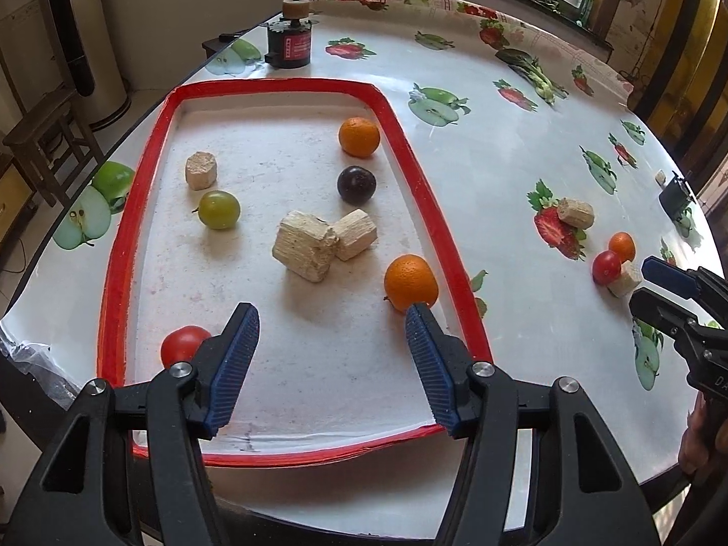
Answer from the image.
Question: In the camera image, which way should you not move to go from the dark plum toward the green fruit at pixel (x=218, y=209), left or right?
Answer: right

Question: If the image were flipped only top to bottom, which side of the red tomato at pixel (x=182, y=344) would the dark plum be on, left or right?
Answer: right

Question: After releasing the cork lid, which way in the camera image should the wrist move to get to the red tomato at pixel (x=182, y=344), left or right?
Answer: left

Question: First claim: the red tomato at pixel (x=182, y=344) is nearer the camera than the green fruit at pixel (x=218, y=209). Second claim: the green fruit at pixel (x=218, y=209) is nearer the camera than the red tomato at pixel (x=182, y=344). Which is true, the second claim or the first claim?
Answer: the first claim

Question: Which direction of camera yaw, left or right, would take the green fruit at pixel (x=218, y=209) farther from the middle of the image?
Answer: right

